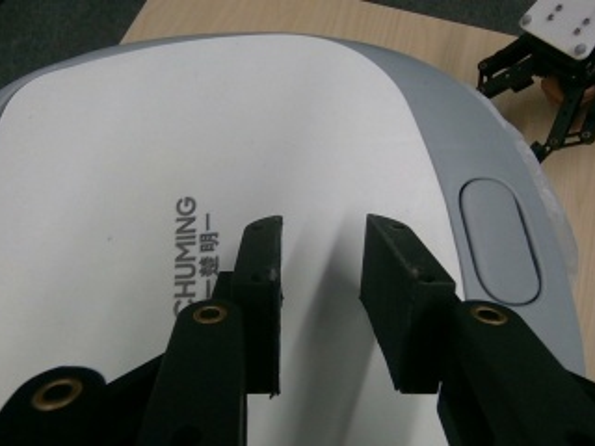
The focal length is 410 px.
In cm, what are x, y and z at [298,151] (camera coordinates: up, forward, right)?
(2.4, 13.5, 0.0)

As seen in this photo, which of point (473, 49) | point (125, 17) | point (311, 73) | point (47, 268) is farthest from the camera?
point (125, 17)

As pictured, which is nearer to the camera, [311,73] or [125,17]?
[311,73]

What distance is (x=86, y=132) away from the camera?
0.454ft

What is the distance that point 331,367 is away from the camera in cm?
9.5

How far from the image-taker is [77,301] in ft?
0.388

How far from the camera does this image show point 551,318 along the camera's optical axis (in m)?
0.119

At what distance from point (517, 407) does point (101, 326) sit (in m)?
0.107

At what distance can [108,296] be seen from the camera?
0.119 m

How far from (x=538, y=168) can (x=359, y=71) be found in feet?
0.253

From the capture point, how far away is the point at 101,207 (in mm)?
128

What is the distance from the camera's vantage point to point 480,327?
6.7cm

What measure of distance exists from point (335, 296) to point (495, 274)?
2.14 inches

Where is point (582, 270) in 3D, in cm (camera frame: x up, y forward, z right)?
(-4.4, 37.6, 26.4)

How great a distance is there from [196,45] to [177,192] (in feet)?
0.206

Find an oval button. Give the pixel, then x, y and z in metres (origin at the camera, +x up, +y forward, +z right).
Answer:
[497,235], at (-0.004, 0.127, 0.062)

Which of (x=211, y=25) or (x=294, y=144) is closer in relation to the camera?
(x=294, y=144)

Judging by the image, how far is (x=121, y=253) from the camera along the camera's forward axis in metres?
0.123
